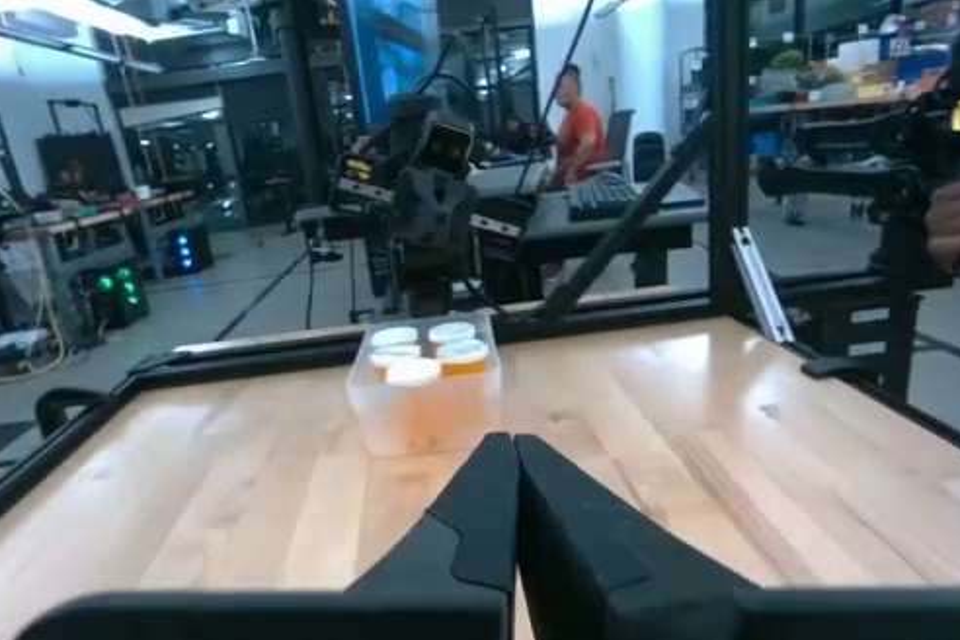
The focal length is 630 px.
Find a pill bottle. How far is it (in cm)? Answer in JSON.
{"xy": [463, 356], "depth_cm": 54.3}
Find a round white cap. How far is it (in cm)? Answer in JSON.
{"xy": [399, 336], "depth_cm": 61.4}
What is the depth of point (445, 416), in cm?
51.0
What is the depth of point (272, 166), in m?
5.222
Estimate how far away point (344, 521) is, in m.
0.441
